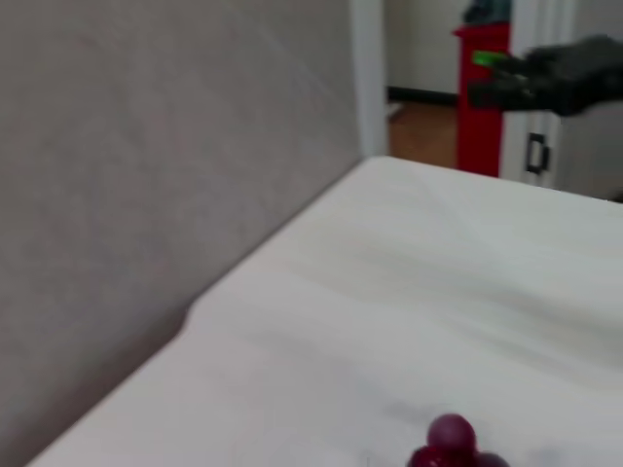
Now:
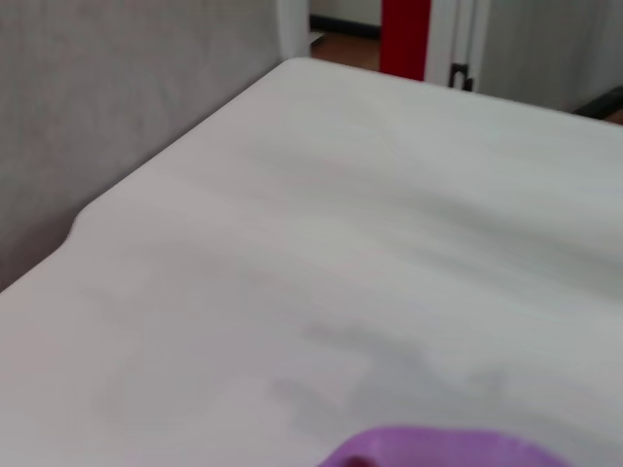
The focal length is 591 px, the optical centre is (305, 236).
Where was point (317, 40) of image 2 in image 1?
[396, 113]
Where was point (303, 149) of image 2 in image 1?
[382, 243]
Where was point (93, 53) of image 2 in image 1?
[207, 174]
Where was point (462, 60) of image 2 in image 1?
[540, 131]
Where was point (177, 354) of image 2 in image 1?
[275, 436]
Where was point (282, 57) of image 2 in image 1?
[363, 155]
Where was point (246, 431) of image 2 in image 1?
out of view
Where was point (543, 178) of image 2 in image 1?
[610, 272]
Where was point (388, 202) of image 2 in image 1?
[461, 296]
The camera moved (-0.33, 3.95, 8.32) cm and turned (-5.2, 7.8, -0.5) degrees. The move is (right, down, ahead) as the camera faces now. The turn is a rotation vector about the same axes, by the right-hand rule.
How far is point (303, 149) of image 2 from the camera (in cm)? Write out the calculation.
Match in image 1: (382, 243)
Lens distortion: small
Corrected for the turn = (382, 243) rotated by (5.2, -7.8, 0.5) degrees = (301, 190)
Parallax in y = 190 - 149 = 41 px
Pixels from centre = 190 - 236 = -46 px
Depth = (focal length · move down - pixels from centre · move ahead) / parallax = (591 · 3.95 - (-46) · 8.32) / 41 = (2334.45 - (-382.72)) / 41 = 2717.17 / 41 = 66.3 cm
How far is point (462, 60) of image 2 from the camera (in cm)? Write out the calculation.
Match in image 1: (540, 131)
Lens distortion: small
Corrected for the turn = (540, 131) rotated by (5.2, -7.8, 0.5) degrees = (456, 82)
Parallax in y = 82 - 60 = 22 px
Pixels from centre = 82 - 236 = -154 px
Depth = (focal length · move down - pixels from centre · move ahead) / parallax = (591 · 3.95 - (-154) · 8.32) / 22 = (2334.45 - (-1281.28)) / 22 = 3615.73 / 22 = 164.4 cm
